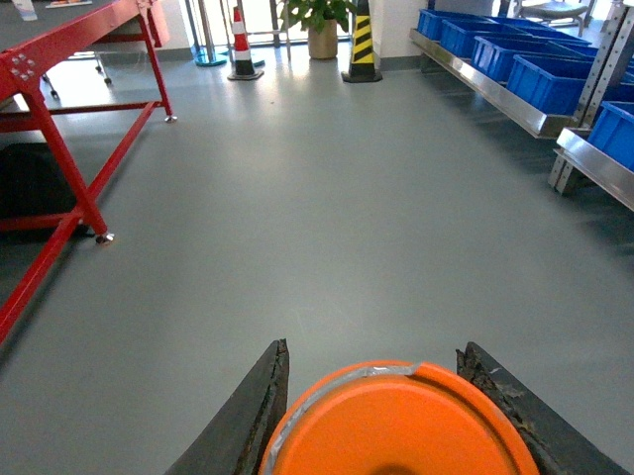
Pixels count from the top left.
camera-to-point at <584, 88> distance - 1.7 meters.
camera depth of the point at <528, 65> - 1.9 meters.
distant one of the point at <215, 424>, the point at <38, 91> - The point at <38, 91>.
the point at <528, 65> to the point at <215, 424> straight line - 2.3 meters.
range to the point at <32, 314> - 1.5 meters.
viewer distance to the point at <598, 170> - 1.5 meters.
true distance the point at <38, 91> to the point at <32, 314> - 0.8 meters.
